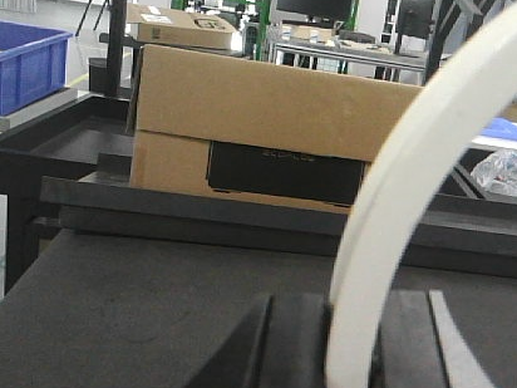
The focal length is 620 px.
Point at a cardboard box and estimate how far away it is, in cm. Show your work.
Location: (230, 128)
Endpoints: (262, 203), (282, 67)
Apparent size = sqrt((282 - 262)**2 + (203 - 67)**2) = 137 px
True size ~ 21.1 cm
Depth = focal length * true size / apparent size = 620 * 21.1 / 137 = 95.5 cm
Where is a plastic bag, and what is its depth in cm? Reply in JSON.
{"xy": [503, 172], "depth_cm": 176.8}
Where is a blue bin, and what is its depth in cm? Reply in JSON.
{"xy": [18, 65], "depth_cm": 148.9}
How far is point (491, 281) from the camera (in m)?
1.000
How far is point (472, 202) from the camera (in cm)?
121.8
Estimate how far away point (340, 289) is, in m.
0.096
